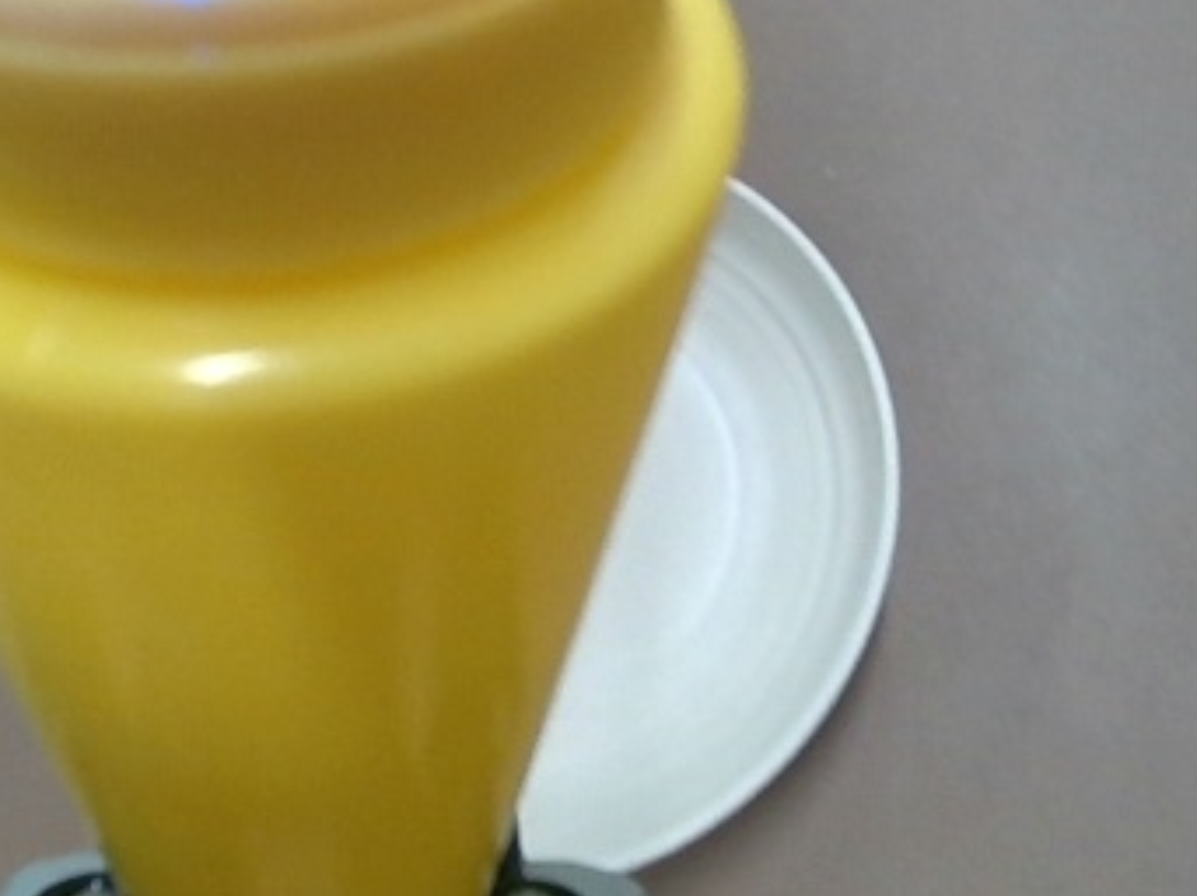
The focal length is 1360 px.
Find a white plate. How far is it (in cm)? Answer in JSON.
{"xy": [740, 582], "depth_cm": 32.6}
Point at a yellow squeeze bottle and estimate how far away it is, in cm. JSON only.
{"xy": [236, 145], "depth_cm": 5.1}
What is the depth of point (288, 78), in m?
0.05
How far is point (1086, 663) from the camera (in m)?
0.30
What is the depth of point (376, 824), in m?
0.08
